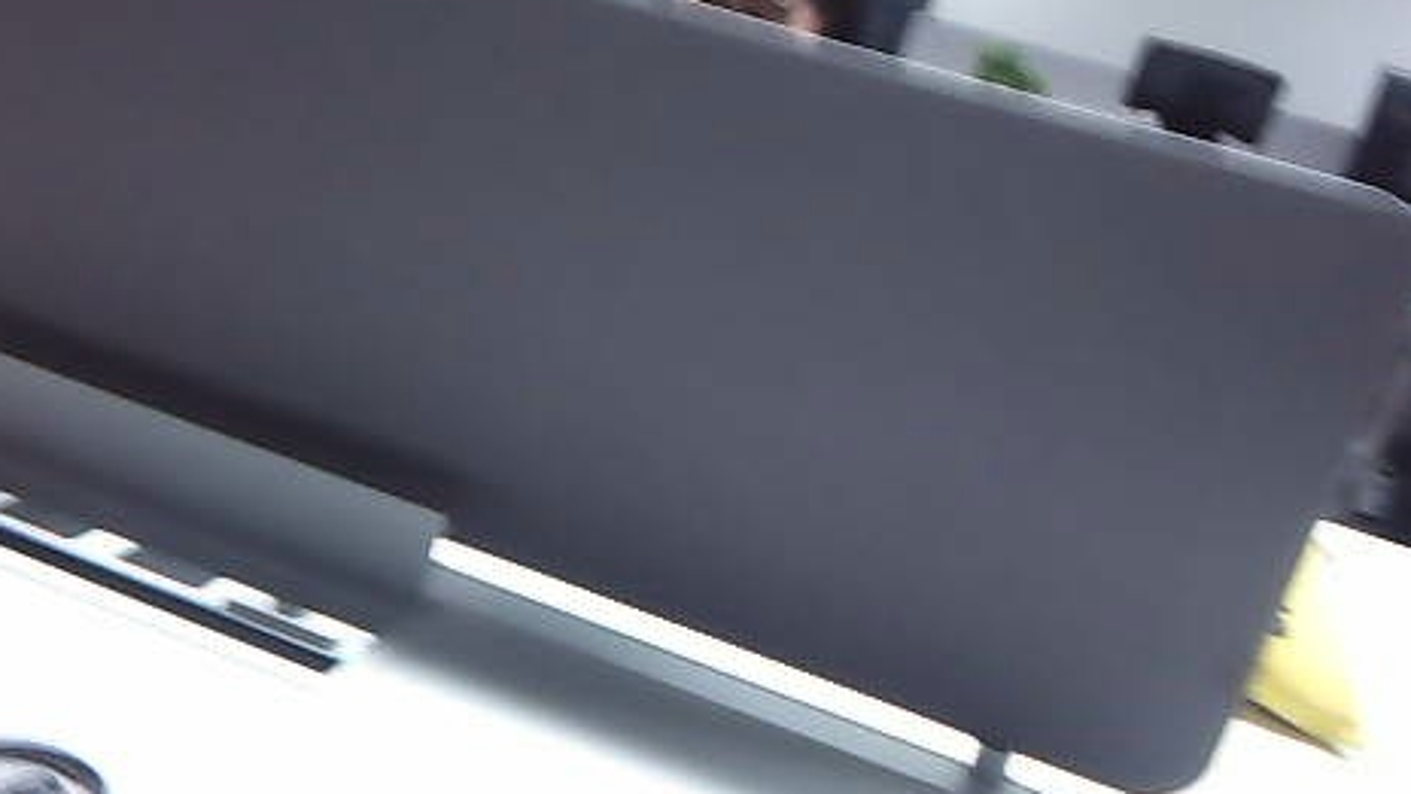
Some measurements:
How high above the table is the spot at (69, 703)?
0.000 metres
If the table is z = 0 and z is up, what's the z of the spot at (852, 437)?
0.160 metres
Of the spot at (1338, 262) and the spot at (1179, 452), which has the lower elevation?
the spot at (1179, 452)
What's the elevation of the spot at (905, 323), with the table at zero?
0.224 metres
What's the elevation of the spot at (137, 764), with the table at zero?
0.000 metres
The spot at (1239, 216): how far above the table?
0.315 metres
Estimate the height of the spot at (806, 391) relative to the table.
0.175 metres
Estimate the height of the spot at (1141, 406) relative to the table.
0.219 metres
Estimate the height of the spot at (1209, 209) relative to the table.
0.314 metres
